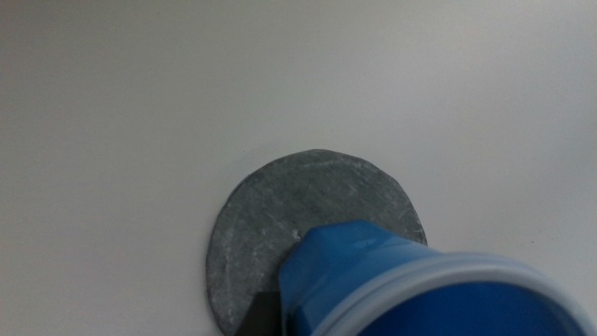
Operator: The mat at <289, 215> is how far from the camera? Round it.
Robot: About 0.17 meters from the camera.
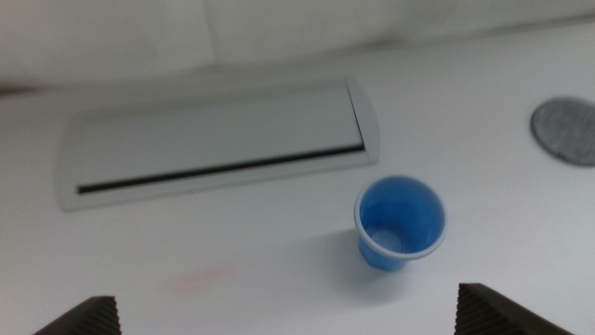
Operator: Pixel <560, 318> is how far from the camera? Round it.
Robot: About 0.36 meters from the camera.
